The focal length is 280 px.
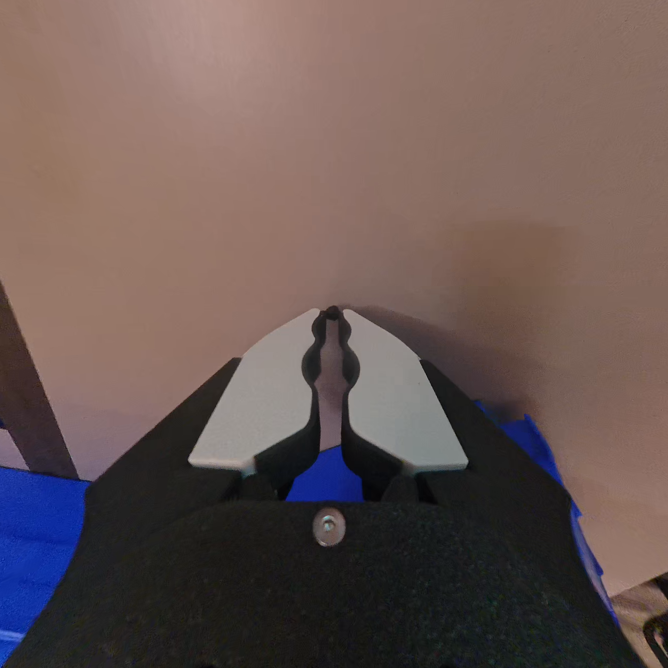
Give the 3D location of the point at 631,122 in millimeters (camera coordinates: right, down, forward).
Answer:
(110, -78, 104)

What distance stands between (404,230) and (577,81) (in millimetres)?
74

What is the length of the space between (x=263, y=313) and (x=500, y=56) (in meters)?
0.144

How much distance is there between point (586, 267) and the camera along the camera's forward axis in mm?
131

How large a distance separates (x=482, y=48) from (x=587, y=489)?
0.284m

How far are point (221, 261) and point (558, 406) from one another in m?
0.217

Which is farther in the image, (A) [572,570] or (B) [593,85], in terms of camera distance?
(B) [593,85]

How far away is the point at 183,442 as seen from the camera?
2.63 inches

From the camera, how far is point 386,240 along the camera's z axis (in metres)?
0.133

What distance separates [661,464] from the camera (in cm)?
19.3

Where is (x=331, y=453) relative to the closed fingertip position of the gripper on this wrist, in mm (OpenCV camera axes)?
(-1, 98, 63)

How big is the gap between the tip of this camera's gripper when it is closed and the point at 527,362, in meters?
0.117

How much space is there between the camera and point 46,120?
0.119 meters

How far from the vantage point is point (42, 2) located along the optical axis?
0.100m

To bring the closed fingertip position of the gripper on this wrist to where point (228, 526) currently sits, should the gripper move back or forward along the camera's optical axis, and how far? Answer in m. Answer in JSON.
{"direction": "back", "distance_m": 0.095}

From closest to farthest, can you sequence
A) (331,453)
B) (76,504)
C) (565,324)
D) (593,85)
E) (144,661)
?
(144,661), (593,85), (565,324), (331,453), (76,504)

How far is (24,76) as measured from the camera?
112mm

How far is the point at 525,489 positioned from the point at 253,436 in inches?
2.42

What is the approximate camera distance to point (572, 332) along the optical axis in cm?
14.9

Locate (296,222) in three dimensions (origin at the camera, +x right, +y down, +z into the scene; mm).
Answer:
(-18, -53, 133)

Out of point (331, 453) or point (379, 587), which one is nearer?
point (379, 587)

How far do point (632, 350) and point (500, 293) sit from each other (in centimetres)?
8.2

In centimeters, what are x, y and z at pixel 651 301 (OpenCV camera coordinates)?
(15.5, -1.6, 13.7)

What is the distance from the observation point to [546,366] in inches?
6.35

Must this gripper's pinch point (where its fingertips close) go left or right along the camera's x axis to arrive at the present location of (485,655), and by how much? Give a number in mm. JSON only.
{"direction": "right", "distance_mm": 21}

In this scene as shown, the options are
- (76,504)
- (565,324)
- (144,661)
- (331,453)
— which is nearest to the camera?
(144,661)

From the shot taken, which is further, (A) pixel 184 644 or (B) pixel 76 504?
(B) pixel 76 504
